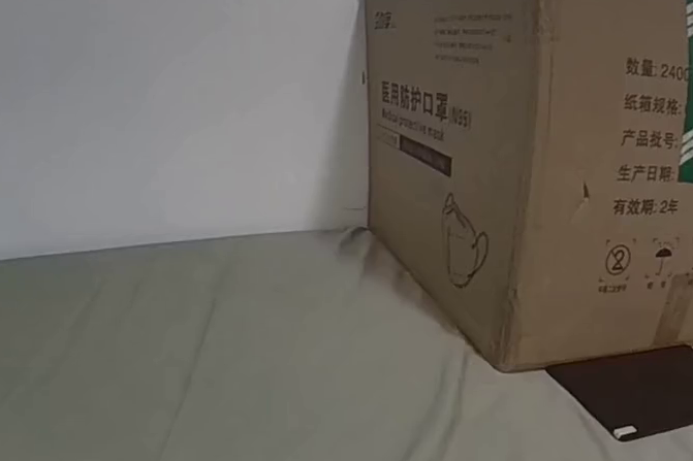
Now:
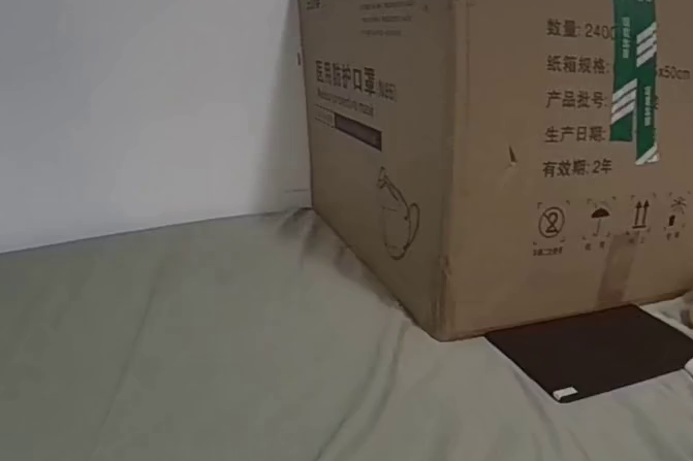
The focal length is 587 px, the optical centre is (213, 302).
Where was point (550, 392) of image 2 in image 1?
[611, 430]
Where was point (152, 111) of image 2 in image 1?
[214, 122]
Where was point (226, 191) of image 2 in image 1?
[284, 206]
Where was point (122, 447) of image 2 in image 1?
out of view
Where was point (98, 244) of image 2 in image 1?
[153, 253]
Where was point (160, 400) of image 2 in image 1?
[223, 417]
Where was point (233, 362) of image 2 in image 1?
[297, 382]
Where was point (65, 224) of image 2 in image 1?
[119, 230]
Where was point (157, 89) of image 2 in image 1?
[221, 100]
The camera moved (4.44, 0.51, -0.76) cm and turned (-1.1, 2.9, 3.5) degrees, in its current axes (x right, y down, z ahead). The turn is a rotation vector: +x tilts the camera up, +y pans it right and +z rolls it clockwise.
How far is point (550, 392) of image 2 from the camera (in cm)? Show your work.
In image 1: (611, 430)
Lens distortion: too large to triangulate
Depth ≈ 56.5 cm
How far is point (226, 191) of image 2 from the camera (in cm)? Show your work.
In image 1: (284, 206)
Lens distortion: small
With the camera's turn undone = (284, 206) rotated by (1.1, -2.9, -3.5) degrees = (248, 192)
Parallax in x = 248 - 226 = 22 px
Pixels from centre = 248 - 213 = 35 px
Depth = (focal length · move right - pixels from centre · move ahead) / parallax = (587 · 4.44 - 35 · (-0.76)) / 22 = (2606.28 - (-26.6)) / 22 = 2632.88 / 22 = 119.7 cm
